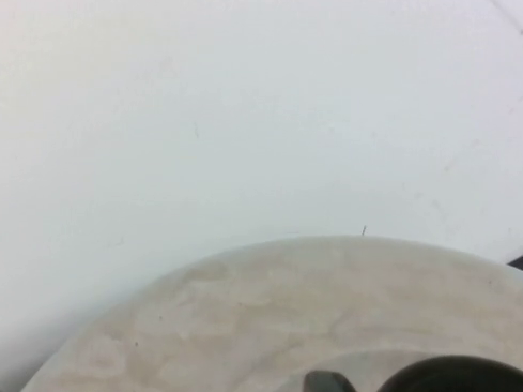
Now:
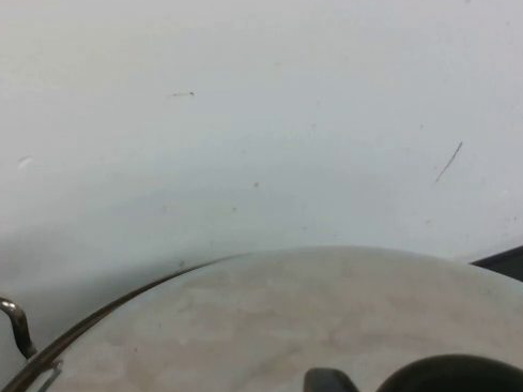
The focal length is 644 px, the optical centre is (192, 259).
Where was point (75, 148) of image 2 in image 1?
[44, 314]
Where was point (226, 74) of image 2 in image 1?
[153, 238]
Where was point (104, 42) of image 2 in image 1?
[52, 239]
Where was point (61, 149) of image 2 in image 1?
[34, 318]
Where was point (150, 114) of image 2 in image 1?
[99, 278]
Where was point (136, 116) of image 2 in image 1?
[88, 282]
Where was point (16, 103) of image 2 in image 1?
out of view
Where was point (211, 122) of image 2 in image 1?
[150, 272]
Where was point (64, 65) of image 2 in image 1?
[25, 261]
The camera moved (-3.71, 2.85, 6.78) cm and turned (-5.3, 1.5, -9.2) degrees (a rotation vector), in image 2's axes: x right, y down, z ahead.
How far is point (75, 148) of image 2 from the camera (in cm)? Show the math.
In image 1: (44, 314)
Lens distortion: small
Corrected for the turn = (44, 314) rotated by (5.3, -1.5, 9.2) degrees = (24, 229)
Shift in y = 229 - 148 = 81 px
Pixels from centre = 229 - 259 = -30 px
Depth = (focal length * move down - pixels from centre * move ahead) / shift = (644 * 2.85 - (-30) * 6.78) / 81 = (1835.4 - (-203.4)) / 81 = 2038.8 / 81 = 25.2 cm
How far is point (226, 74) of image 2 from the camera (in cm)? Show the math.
In image 1: (153, 238)
Lens distortion: small
Corrected for the turn = (153, 238) rotated by (5.3, -1.5, 9.2) degrees = (144, 171)
Shift in y = 171 - 74 = 97 px
Pixels from centre = 171 - 259 = -88 px
Depth = (focal length * move down - pixels from centre * move ahead) / shift = (644 * 2.85 - (-88) * 6.78) / 97 = (1835.4 - (-596.64)) / 97 = 2432.04 / 97 = 25.1 cm
